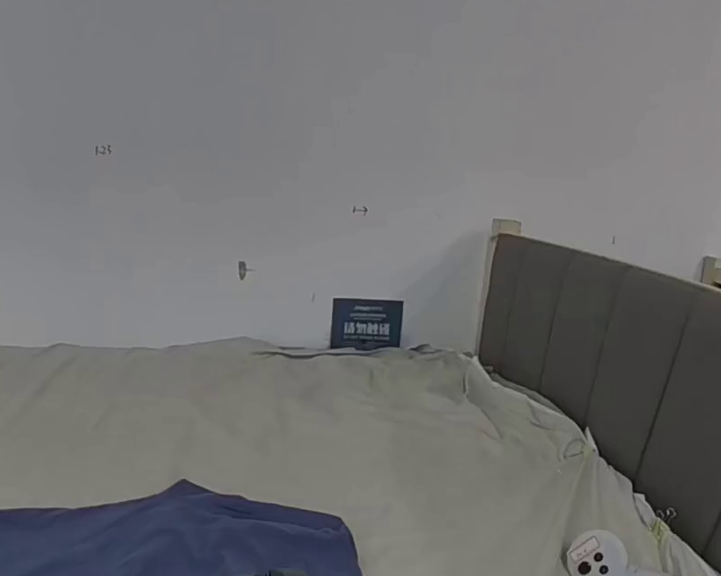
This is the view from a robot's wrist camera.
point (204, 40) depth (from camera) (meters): 1.061
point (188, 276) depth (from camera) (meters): 1.152
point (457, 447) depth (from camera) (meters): 0.713
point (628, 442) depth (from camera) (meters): 0.633
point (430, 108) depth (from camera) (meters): 1.194
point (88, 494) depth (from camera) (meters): 0.510
